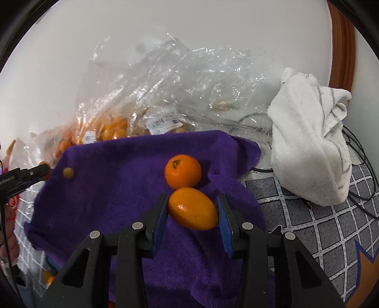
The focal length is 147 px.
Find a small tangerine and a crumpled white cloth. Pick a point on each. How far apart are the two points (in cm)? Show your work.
Small tangerine: pixel (183, 174), depth ≈ 15.3 cm
Crumpled white cloth: pixel (308, 142), depth ≈ 11.6 cm
Difference in the image plane ≈ 13.4 cm
Depth difference = 15.3 - 11.6 = 3.7 cm
Distance = √(difference in the image plane² + depth difference²) = √(13.4² + 3.7²) = 13.9 cm
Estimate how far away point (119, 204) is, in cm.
17.0
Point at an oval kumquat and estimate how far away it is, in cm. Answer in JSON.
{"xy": [193, 208], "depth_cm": 10.0}
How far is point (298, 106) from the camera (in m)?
0.130
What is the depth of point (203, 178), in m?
0.174
